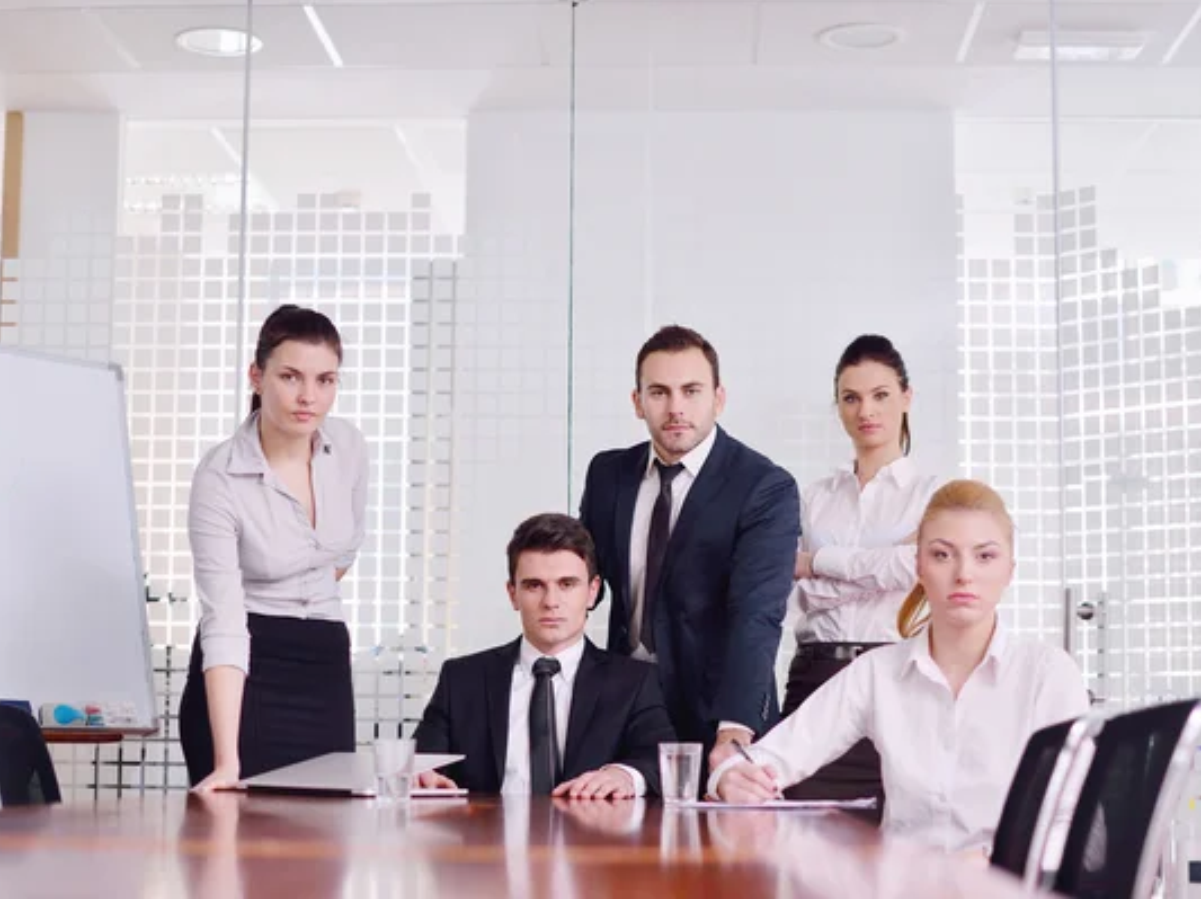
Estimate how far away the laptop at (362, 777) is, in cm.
255.3
